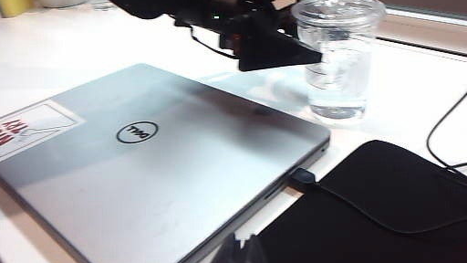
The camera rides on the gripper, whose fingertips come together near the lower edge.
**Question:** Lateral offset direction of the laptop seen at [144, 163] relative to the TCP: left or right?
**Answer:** Left, judging by the image.

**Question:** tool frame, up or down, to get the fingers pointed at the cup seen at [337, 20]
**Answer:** To aim directly at the cup seen at [337, 20], the end effector must shift, in its own frame, down.

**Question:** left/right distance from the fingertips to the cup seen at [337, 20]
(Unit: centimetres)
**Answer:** It comes to 5.4 cm to the right.

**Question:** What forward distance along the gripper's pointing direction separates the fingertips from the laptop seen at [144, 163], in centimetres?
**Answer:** 21.4 cm forward.

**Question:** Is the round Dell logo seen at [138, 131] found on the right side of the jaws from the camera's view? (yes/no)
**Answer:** no

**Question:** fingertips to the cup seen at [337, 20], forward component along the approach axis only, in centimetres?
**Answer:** Roughly 30.8 cm.

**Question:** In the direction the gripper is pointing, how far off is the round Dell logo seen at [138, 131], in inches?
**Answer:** Around 10.5 in to go.

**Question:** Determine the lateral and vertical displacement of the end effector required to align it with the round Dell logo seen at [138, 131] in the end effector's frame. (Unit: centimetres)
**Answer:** It's 14.1 cm to the left and 17.1 cm down.

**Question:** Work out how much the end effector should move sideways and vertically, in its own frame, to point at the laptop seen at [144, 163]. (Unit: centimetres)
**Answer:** The sideways and vertical offset from the gripper's axis to the laptop seen at [144, 163] is 11.7 cm to the left and 16.5 cm down.

